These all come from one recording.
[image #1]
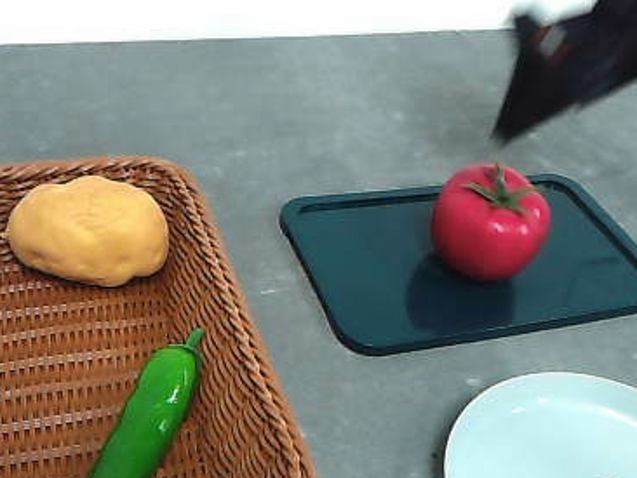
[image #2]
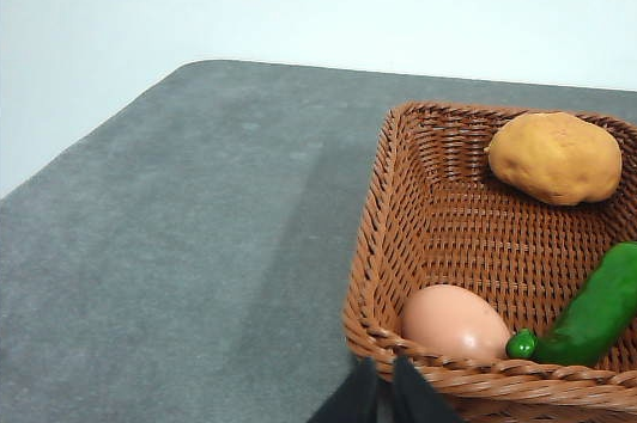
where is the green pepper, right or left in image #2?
right
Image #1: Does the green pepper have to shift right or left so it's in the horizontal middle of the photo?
right
